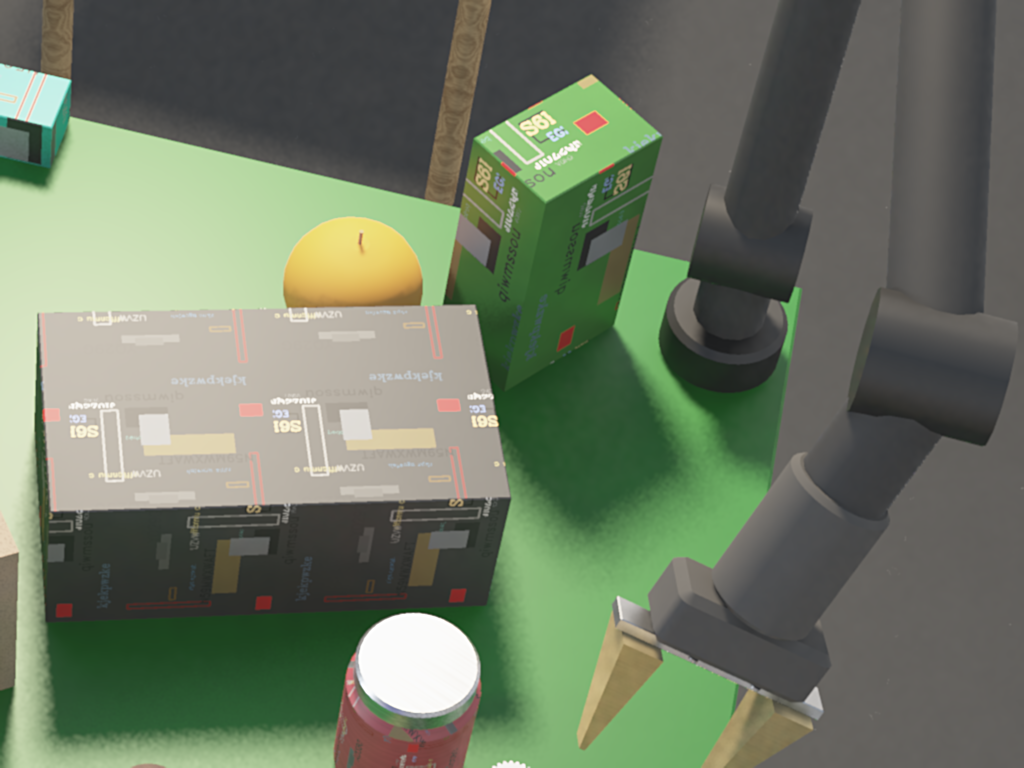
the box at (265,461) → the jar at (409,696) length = 0.5 feet
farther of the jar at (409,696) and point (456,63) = point (456,63)
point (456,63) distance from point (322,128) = 0.8 feet
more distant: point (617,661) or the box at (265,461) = the box at (265,461)
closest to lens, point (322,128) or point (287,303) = point (287,303)
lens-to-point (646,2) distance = 9.8 feet
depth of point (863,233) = 9.3 feet
